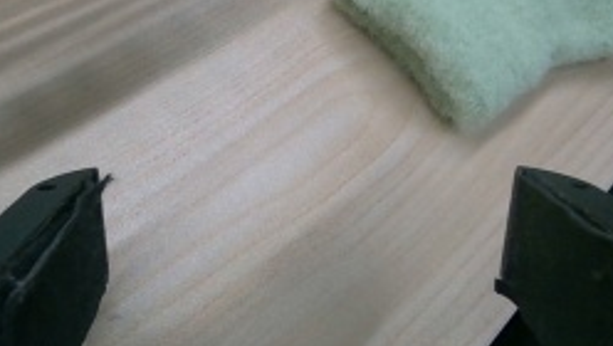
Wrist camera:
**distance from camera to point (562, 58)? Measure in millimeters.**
161 mm

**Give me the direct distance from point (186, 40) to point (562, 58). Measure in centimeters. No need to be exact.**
11 cm

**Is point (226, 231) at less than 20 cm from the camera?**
yes

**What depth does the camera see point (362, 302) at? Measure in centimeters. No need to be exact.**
12 cm

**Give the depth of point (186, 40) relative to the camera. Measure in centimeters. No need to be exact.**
14 cm

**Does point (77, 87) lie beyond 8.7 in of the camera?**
no

